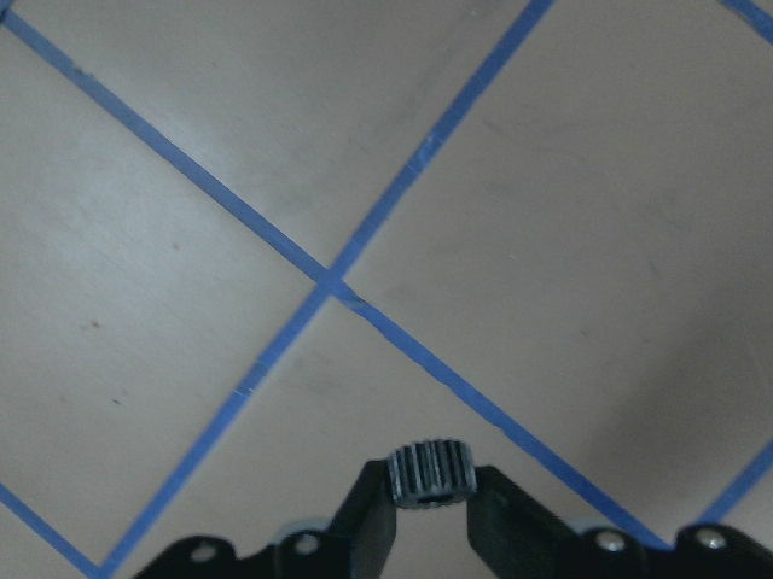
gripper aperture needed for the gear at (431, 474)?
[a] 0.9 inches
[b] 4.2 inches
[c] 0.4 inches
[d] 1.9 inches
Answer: [a] 0.9 inches
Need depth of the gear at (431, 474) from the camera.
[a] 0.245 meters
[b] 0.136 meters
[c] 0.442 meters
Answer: [b] 0.136 meters
